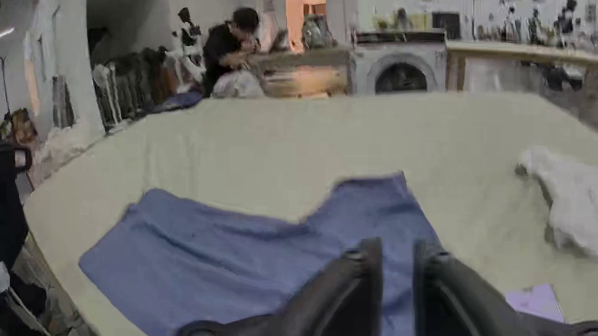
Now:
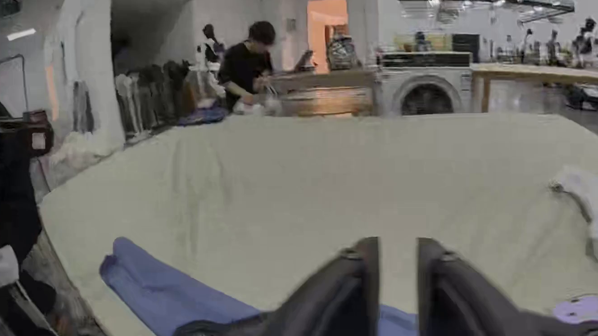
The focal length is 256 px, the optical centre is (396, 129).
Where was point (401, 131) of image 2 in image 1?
[372, 111]
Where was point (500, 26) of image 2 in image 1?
[481, 5]
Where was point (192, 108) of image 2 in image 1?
[170, 94]
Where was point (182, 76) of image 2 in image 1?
[159, 62]
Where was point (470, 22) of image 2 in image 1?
[451, 0]
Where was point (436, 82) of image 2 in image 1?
[411, 61]
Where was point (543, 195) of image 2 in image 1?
[507, 179]
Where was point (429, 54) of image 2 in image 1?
[405, 32]
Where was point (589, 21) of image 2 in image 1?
[571, 0]
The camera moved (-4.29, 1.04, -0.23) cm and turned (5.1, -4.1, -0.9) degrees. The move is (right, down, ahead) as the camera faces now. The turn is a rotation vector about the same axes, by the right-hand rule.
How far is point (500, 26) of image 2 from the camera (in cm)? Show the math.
Match in image 1: (481, 5)
Lens distortion: too large to triangulate
Estimated depth ≈ 734.0 cm
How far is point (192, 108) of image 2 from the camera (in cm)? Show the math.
Match in image 1: (170, 94)
Lens distortion: too large to triangulate
Estimated depth ≈ 394.4 cm
